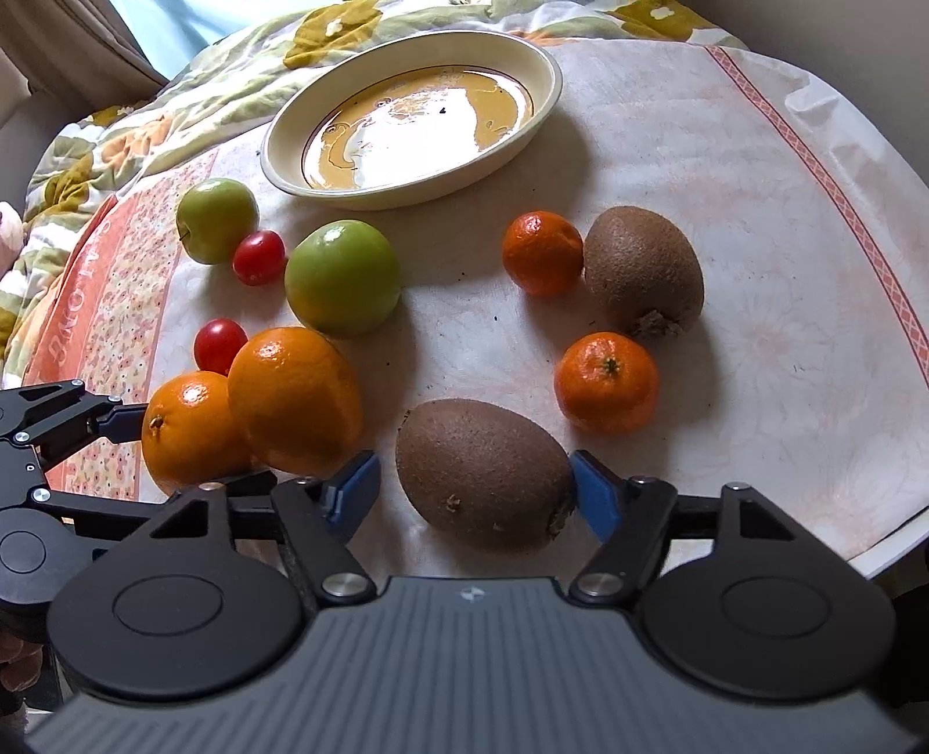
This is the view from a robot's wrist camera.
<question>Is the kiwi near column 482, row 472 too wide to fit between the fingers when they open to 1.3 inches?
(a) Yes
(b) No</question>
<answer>a</answer>
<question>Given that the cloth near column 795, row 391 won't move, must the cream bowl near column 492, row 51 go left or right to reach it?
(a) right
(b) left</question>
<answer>a</answer>
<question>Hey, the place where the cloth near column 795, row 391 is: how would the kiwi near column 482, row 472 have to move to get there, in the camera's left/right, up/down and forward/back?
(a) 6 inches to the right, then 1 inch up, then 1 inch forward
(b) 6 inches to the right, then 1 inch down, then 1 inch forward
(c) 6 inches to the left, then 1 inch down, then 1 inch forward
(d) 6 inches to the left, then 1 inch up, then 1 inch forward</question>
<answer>a</answer>
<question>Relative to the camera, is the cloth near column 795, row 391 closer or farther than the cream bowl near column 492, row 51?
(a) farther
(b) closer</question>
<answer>b</answer>
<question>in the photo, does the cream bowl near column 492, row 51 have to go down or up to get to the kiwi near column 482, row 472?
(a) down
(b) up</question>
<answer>a</answer>
